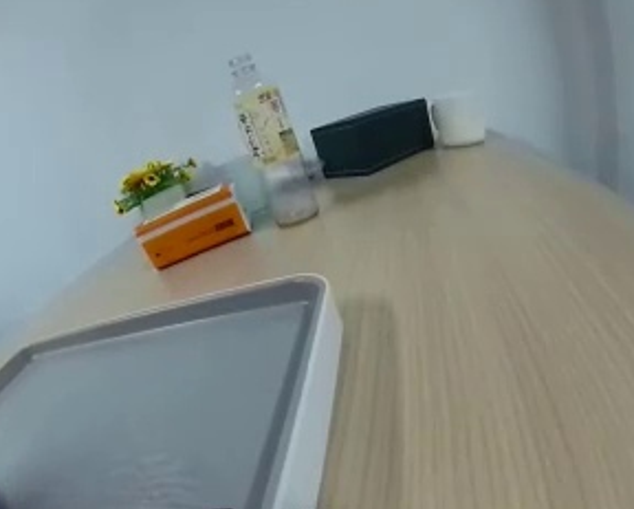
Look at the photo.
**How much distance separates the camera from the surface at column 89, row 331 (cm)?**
About 26.9cm.

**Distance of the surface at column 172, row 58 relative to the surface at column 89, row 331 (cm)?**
The distance is about 80.1cm.

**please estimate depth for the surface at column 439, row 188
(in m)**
0.430m or so.

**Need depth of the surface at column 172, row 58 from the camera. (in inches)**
Approximately 31.5in.

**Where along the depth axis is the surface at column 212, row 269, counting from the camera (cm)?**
Estimated at 40.1cm.

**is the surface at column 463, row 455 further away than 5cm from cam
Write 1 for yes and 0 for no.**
1

